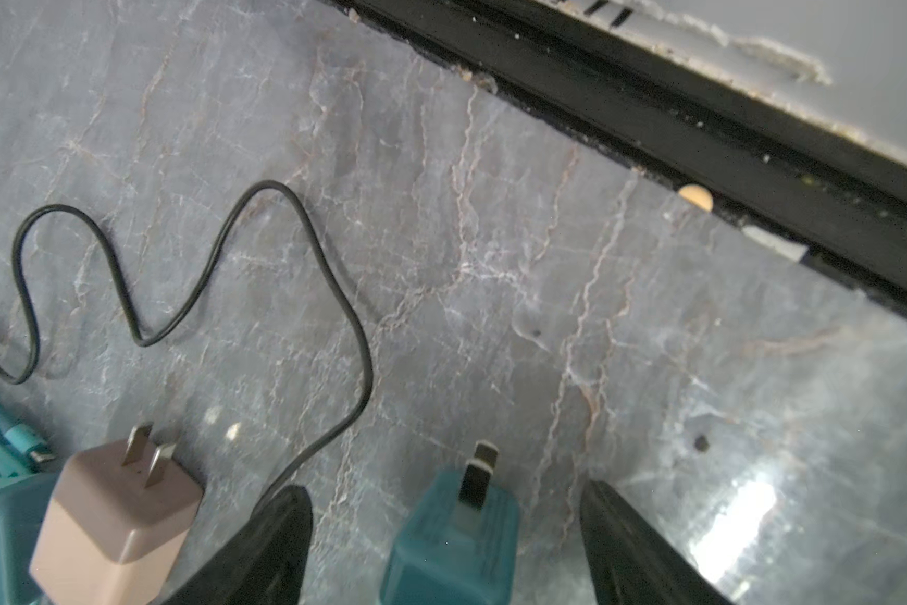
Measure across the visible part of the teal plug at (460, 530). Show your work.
Physical span ~ 2.9 cm
Opposite edges: (403, 525), (517, 536)
Apparent span = sqrt((517 - 403)**2 + (536 - 525)**2) = 115 px
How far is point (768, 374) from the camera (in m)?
0.091
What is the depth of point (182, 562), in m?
0.136
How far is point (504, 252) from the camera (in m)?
0.110
